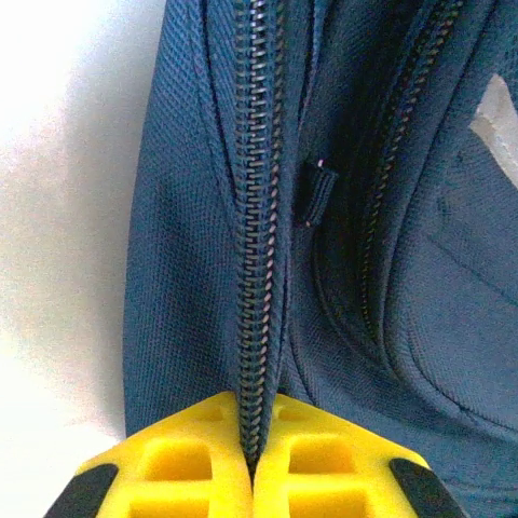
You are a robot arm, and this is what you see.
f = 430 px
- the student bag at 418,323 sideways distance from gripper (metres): 0.045 to the right
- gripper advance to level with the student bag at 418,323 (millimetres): 28
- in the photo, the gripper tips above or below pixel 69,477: above
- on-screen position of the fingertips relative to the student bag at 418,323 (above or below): below
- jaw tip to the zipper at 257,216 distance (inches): 2.0
